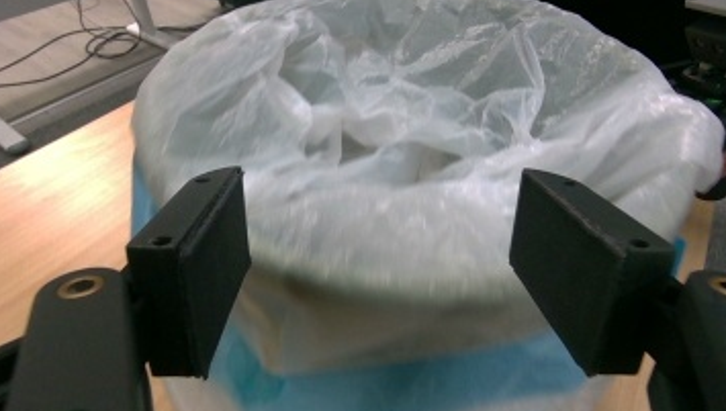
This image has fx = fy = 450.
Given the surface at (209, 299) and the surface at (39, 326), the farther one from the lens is the surface at (209, 299).
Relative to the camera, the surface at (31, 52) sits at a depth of 186.3cm.
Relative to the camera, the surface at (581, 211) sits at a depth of 8.5cm.
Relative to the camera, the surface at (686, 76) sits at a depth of 33.4cm.
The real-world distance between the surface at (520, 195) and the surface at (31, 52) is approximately 237.0cm.
